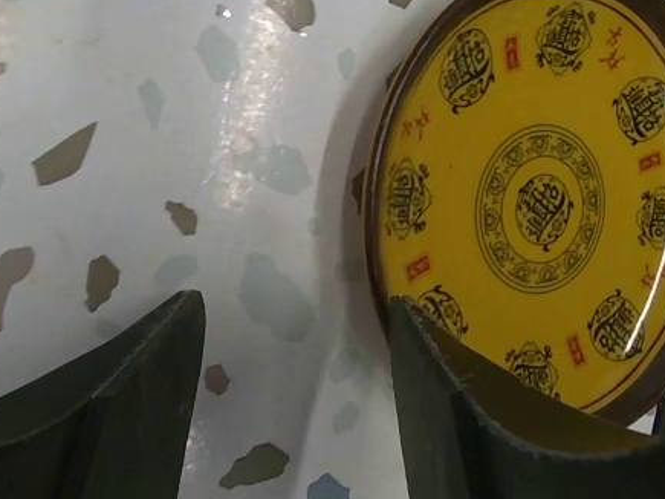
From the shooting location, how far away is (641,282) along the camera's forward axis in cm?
21.5

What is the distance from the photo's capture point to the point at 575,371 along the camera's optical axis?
0.20m

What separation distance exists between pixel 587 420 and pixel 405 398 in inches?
1.95

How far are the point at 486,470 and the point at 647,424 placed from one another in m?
0.20

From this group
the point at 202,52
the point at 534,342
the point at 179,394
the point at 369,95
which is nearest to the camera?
the point at 179,394

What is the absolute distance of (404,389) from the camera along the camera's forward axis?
0.13m

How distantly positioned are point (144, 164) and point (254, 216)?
31 millimetres

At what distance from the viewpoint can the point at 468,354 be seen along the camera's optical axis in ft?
0.34

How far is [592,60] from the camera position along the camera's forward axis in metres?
0.19

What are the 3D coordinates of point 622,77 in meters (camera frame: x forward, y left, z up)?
(0.199, -0.099, 0.059)

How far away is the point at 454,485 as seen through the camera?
0.08 metres

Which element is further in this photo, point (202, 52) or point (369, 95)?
point (369, 95)

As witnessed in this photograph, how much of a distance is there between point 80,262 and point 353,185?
7.5 centimetres

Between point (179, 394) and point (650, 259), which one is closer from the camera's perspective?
point (179, 394)

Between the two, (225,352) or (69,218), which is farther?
(225,352)

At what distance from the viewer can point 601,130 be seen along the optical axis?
200mm

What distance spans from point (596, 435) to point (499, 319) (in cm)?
12.5

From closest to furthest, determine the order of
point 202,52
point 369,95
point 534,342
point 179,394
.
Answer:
point 179,394 < point 202,52 < point 369,95 < point 534,342

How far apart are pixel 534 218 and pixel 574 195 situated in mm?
18

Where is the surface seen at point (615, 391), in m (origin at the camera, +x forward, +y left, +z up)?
(0.206, -0.096, -0.048)

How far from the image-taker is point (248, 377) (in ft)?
0.54

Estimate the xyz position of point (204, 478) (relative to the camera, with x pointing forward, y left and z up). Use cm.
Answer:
(16.3, 3.4, -6.1)

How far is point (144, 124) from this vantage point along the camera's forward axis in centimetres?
14.4
